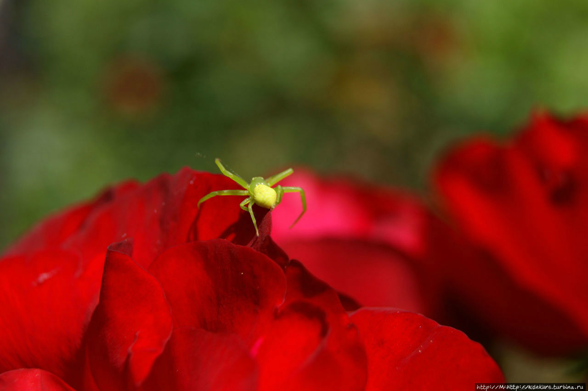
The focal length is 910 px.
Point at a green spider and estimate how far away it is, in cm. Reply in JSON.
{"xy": [257, 191], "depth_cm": 12.3}
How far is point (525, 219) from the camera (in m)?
0.151
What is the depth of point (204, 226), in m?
0.116
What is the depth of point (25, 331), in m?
0.114
